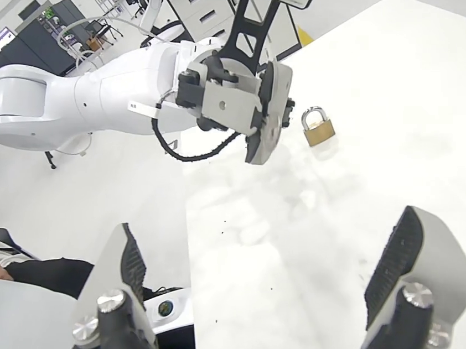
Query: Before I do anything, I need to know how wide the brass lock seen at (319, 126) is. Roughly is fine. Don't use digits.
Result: Forty-one millimetres.
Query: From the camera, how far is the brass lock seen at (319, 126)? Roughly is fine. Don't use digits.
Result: Four hundred four millimetres.
